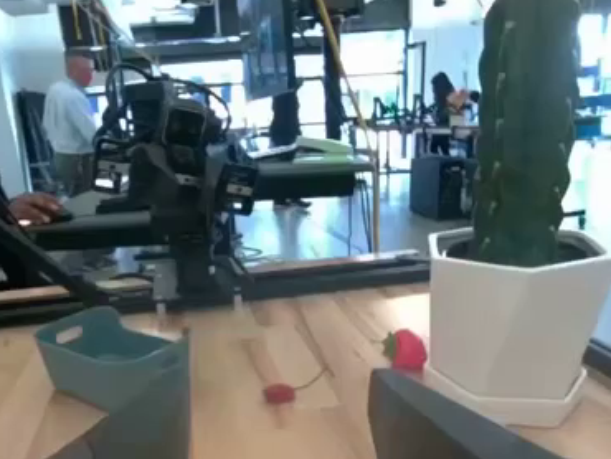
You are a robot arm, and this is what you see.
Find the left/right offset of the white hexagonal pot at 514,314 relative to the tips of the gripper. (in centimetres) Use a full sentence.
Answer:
To be in line with the white hexagonal pot at 514,314, the fingertips should slide 19.3cm to the right.
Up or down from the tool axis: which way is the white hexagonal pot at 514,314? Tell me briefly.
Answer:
It's down.
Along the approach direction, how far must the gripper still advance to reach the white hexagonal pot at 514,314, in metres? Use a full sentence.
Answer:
The gripper's remaining advance to be level with the white hexagonal pot at 514,314 is 0.268m.
